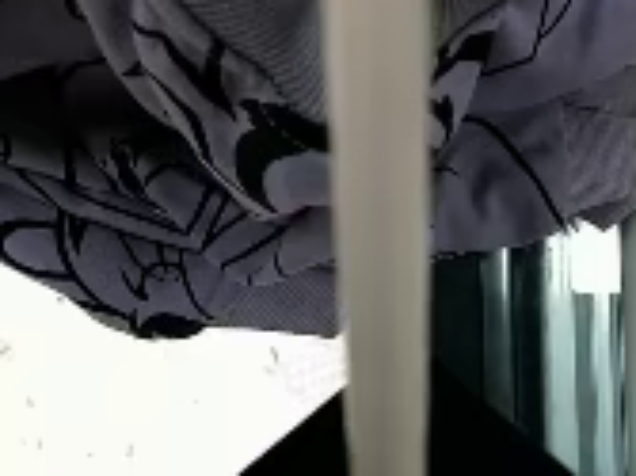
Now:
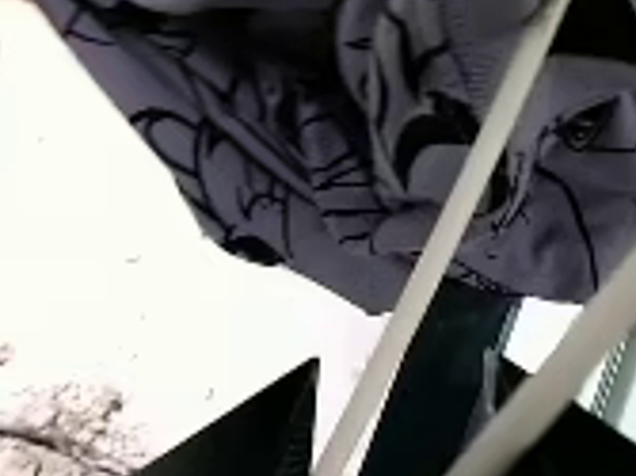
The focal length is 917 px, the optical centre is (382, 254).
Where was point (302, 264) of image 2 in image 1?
[231, 318]
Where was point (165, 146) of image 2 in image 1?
[27, 259]
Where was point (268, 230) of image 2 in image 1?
[172, 301]
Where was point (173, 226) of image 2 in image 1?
[78, 334]
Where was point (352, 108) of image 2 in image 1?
[186, 147]
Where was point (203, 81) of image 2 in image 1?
[40, 176]
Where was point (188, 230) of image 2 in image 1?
[96, 331]
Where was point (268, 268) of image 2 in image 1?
[195, 336]
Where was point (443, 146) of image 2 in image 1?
[286, 158]
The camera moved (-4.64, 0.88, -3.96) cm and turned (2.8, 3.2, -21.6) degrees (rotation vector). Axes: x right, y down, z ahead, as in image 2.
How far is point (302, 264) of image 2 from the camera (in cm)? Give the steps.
In image 1: (231, 318)
Lens distortion: small
Without the rotation = (231, 318) rotated by (-2.8, -3.2, 21.6) degrees = (157, 292)
Disparity in x = 157 − 302 = -145 px
Pixels from centre = 157 − 382 = -225 px
Depth = (focal length × move right − pixels from centre × move ahead) ÷ disparity = (917 × (-4.64) − (-225) × (-3.96)) ÷ (-145) = (-4254.88 − 891) ÷ (-145) = -5145.88 ÷ (-145) = 35.5 cm
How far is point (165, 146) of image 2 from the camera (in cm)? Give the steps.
In image 1: (27, 259)
Lens distortion: small
Without the rotation = (27, 259) rotated by (-2.8, -3.2, 21.6) degrees = (-16, 160)
Disparity in x = -16 − 165 = -181 px
Pixels from centre = -16 − 382 = -398 px
Depth = (focal length × move right − pixels from centre × move ahead) ÷ disparity = (917 × (-4.64) − (-398) × (-3.96)) ÷ (-181) = (-4254.88 − 1576.08) ÷ (-181) = -5830.96 ÷ (-181) = 32.2 cm
